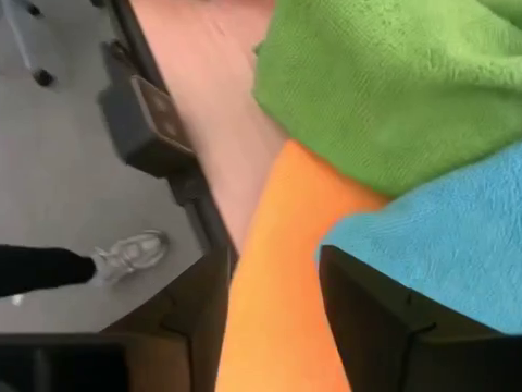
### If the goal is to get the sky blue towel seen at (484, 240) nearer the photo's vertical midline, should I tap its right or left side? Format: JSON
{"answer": "right"}

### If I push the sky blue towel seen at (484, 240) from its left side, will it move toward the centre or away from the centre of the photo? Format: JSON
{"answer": "away from the centre"}

